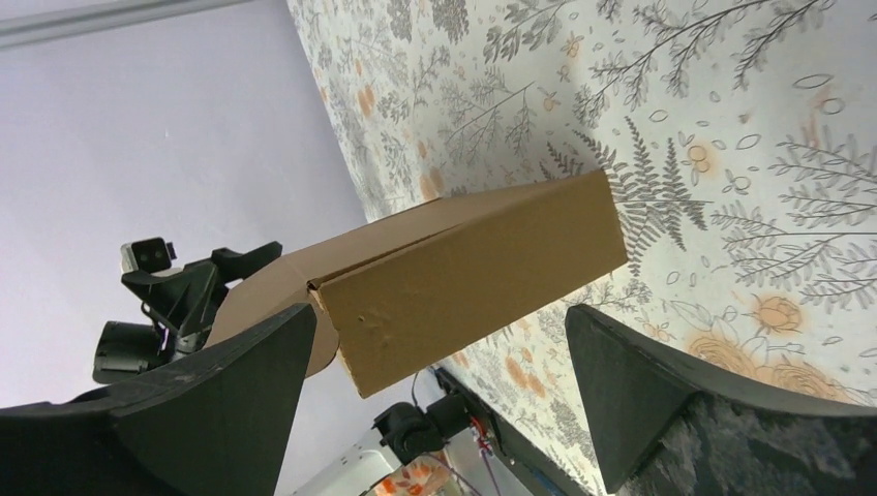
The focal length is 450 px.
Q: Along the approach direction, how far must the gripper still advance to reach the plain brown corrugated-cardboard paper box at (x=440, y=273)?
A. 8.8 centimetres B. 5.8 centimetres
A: B
